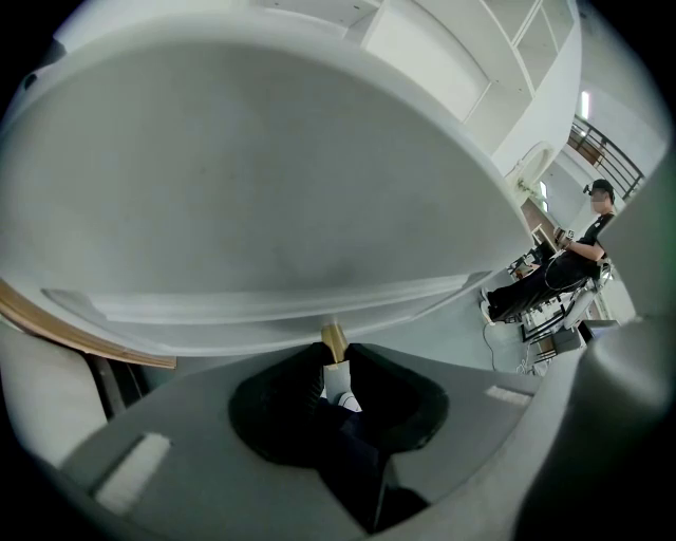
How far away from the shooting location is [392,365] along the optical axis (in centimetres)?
6.5

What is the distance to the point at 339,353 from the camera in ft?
0.327

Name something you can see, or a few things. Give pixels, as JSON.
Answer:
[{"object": "small gold knob", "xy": [335, 339]}]

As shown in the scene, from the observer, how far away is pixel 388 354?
75mm
